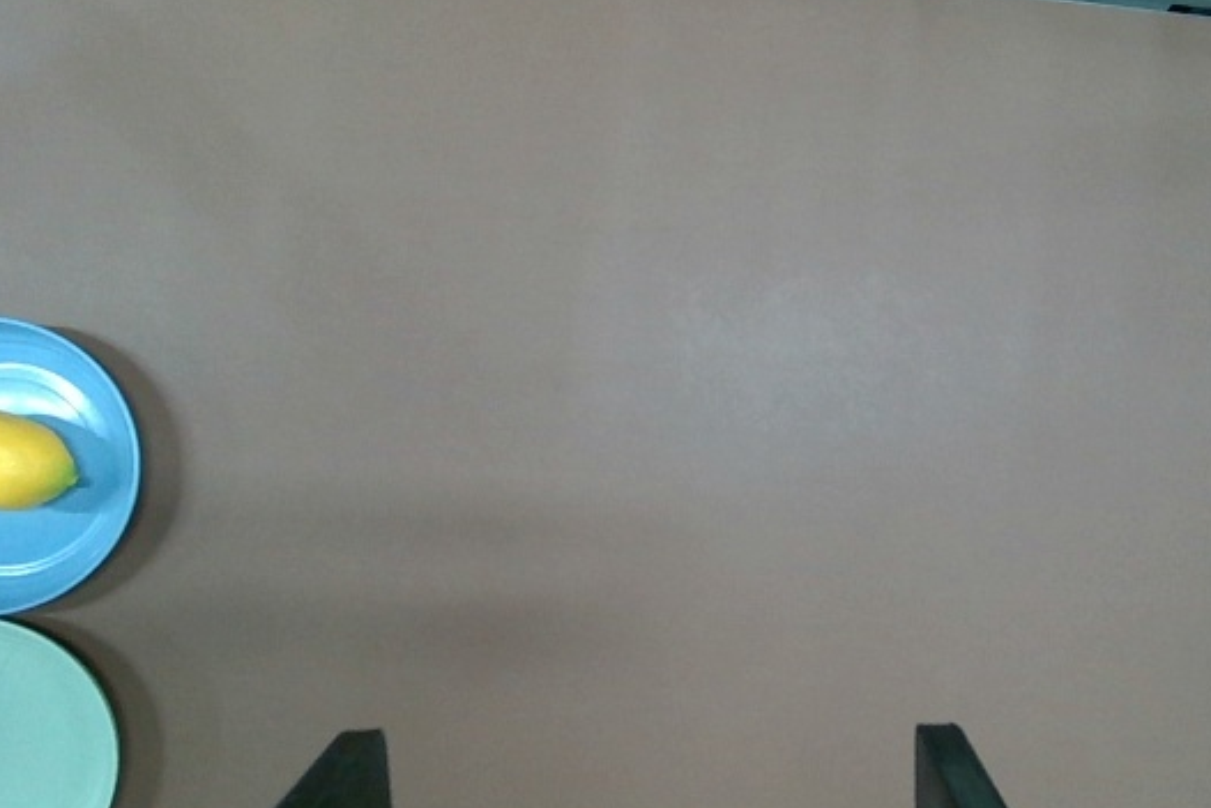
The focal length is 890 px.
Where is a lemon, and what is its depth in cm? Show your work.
Location: (14, 463)
Endpoints: (26, 420), (26, 507)
Span in pixels = 507 − 420 = 87 px
Actual span ≈ 5.6 cm
Depth = focal length × actual span ÷ span in pixels = 890 × 5.6 ÷ 87 = 57.3 cm
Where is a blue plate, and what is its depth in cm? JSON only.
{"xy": [95, 514], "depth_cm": 60.1}
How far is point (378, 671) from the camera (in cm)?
62.9
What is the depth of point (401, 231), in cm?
62.4
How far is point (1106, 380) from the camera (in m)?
0.662
